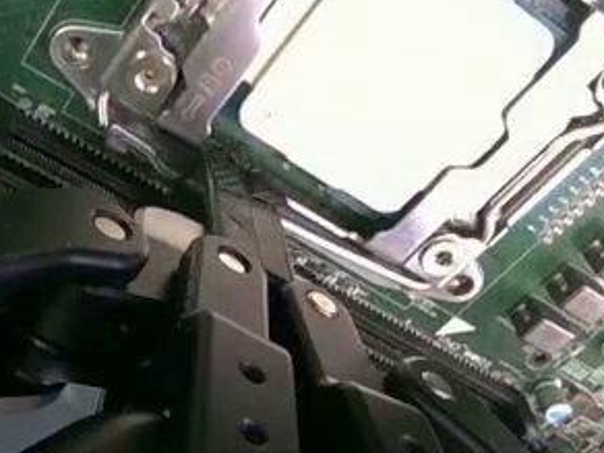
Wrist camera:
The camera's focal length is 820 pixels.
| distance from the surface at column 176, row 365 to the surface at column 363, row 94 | 0.070 meters. |
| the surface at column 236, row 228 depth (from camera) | 0.132 meters. |
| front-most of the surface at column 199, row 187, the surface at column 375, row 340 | The surface at column 199, row 187. |
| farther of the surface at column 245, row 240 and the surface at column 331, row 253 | The surface at column 331, row 253. |
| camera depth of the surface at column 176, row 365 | 0.092 meters. |
